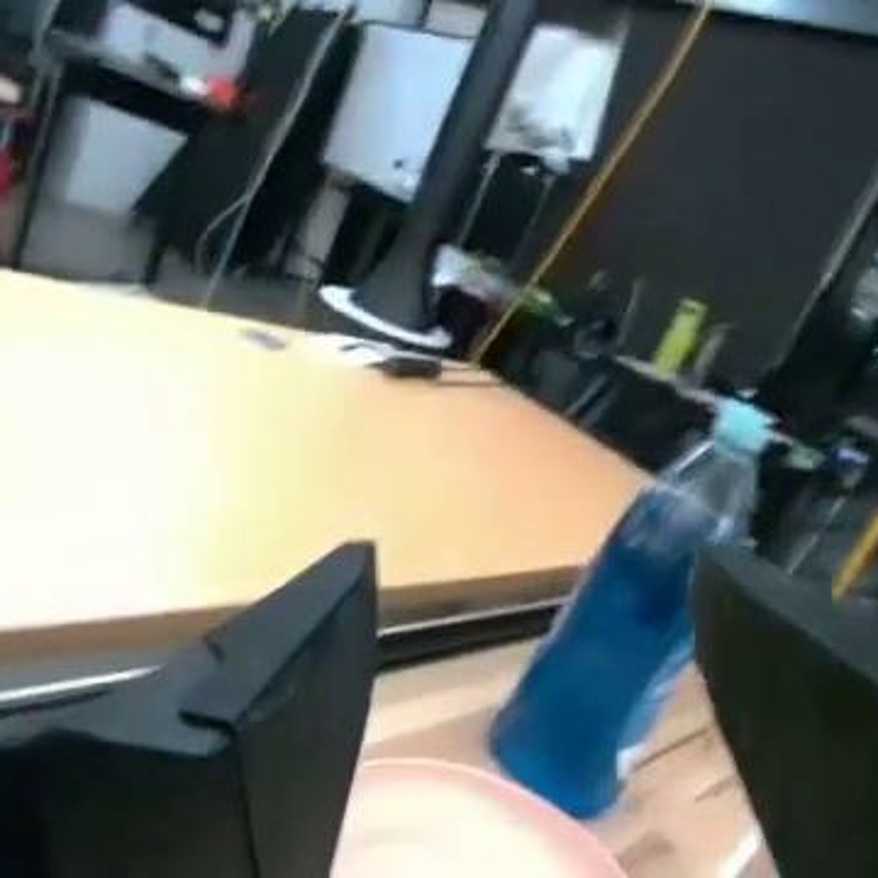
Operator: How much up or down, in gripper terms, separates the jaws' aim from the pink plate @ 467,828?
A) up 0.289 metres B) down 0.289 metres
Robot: B)
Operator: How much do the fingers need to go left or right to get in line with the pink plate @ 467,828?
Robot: Left 0.001 metres.
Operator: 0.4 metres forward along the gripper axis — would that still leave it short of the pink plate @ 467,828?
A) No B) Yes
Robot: A)
